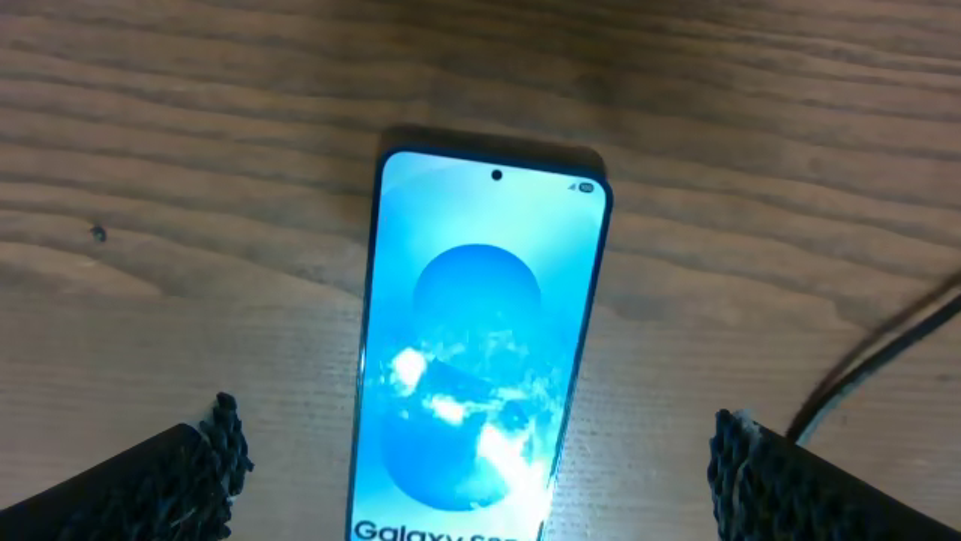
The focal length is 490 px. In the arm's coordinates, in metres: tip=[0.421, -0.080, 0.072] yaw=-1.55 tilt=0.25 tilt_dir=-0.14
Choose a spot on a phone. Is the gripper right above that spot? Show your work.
Phone: pixel (491, 212)
Going straight down, the gripper lands at: (473, 327)
Gap right in the picture ~ 0.006 m
Gap up in the picture ~ 0.038 m
Picture right, in the arm's axes = (cos(yaw), sin(yaw)) = (cos(-1.55), sin(-1.55)) = (0.021, -1.000)
Picture up, in the arm's axes = (-sin(yaw), cos(yaw)) = (1.000, 0.021)
Move = gap right * picture right + gap up * picture up = 0.006 * (0.021, -1.000) + 0.038 * (1.000, 0.021) = (0.038, -0.005) m
New position = tip + move = (0.421, -0.080) + (0.038, -0.005) = (0.459, -0.085) m
Length of the move = sqrt(0.038**2 + (-0.005)**2) = 0.038 m
Lined up (within 0.02 m)? 0.038 >= 0.02, so no
